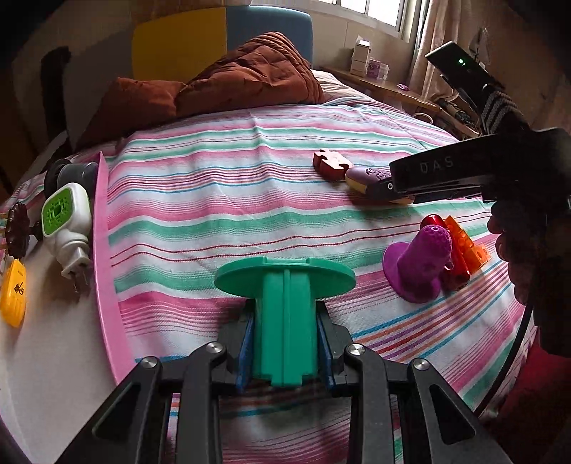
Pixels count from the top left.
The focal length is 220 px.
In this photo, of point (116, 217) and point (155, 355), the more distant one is point (116, 217).
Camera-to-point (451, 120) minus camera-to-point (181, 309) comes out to 36.5 in.
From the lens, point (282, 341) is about 3.1 in away.
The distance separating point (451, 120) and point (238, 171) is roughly 69.0 in.
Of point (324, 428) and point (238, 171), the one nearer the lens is point (324, 428).
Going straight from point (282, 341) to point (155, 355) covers 3.0 in.
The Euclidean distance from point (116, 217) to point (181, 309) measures 4.6 in.
